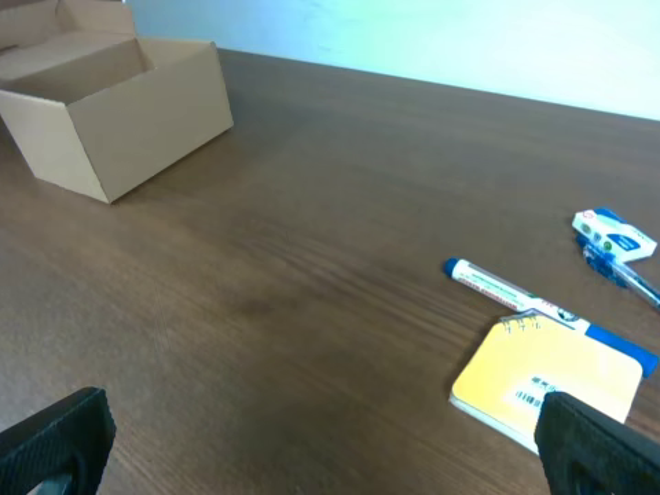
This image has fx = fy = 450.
Measure the sideways offset of the notepad from the jaws. In centimetres, please.
Right 12.2 cm

Measure the sideways offset of the box seen at (112, 102) from the jaws. In centimetres, please.
Left 20.1 cm

